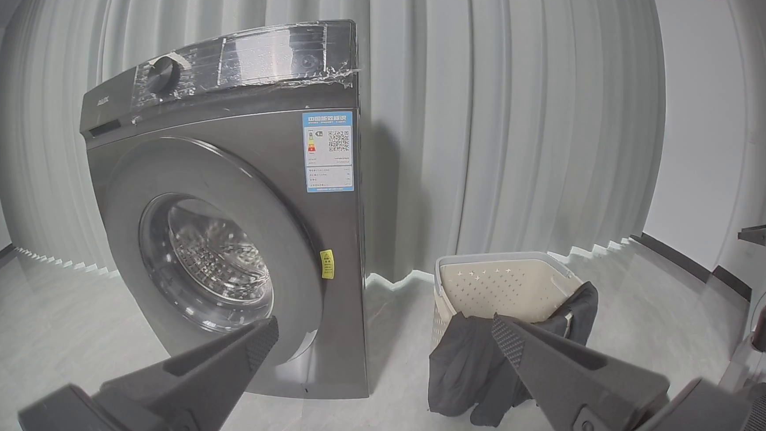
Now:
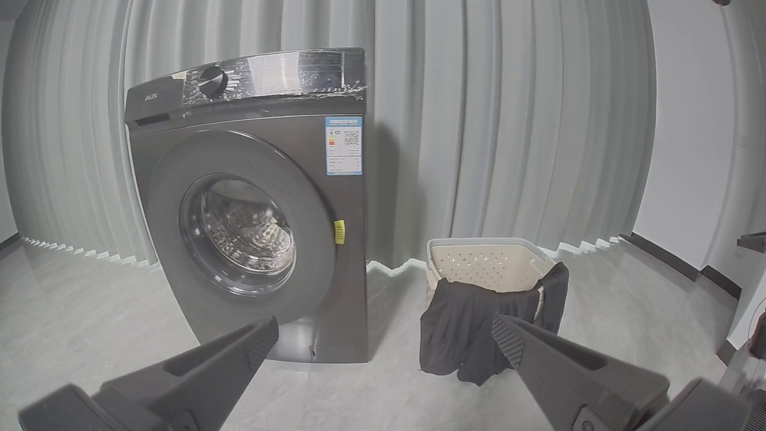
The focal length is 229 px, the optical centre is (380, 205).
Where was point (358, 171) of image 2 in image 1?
[349, 186]
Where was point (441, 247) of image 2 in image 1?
[451, 265]
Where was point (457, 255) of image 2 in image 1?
[469, 273]
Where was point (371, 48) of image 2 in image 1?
[366, 39]
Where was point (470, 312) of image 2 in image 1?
[491, 352]
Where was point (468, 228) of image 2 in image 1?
[477, 235]
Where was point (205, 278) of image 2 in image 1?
[175, 311]
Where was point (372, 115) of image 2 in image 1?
[368, 114]
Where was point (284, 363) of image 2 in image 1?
[275, 398]
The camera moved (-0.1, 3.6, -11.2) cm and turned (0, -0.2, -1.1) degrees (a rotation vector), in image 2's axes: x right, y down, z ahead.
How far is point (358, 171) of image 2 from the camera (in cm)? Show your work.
In image 1: (349, 186)
Lens distortion: small
Without the rotation = (349, 186) rotated by (0, 0.2, 1.1) degrees = (350, 185)
Parallax in y = 185 - 171 = 14 px
Pixels from centre = 185 - 205 = -20 px
Depth = (focal length * move down - pixels from centre * move ahead) / parallax = (229 * 3.6 - (-20) * (-11.2)) / 14 = (824.4 - 224) / 14 = 600.4 / 14 = 42.9 cm
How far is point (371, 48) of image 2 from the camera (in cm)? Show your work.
In image 1: (366, 39)
Lens distortion: too large to triangulate
Depth ≈ 84.8 cm
